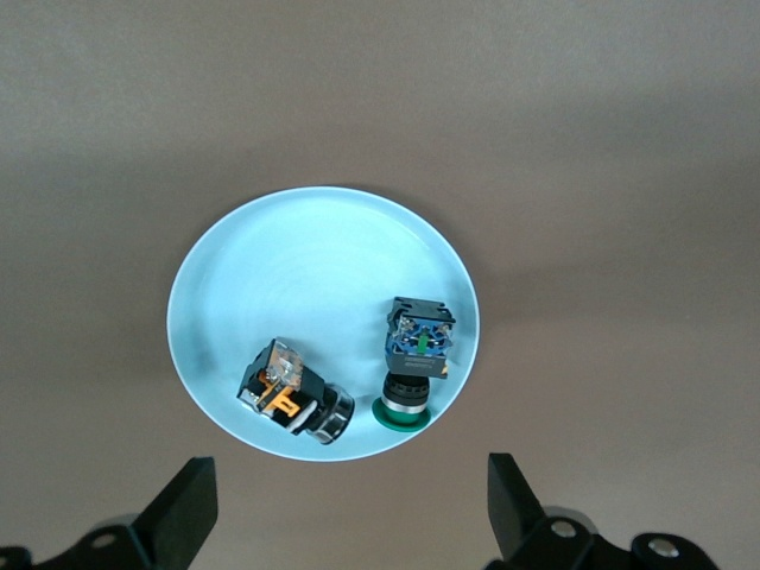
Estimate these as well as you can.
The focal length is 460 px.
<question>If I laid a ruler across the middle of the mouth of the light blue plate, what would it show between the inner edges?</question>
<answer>17.7 cm.</answer>
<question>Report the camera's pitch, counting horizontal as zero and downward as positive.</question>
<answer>68 degrees.</answer>
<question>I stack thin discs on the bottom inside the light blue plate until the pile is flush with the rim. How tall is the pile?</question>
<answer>1.8 cm.</answer>
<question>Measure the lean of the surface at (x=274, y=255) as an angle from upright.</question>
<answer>87 degrees.</answer>
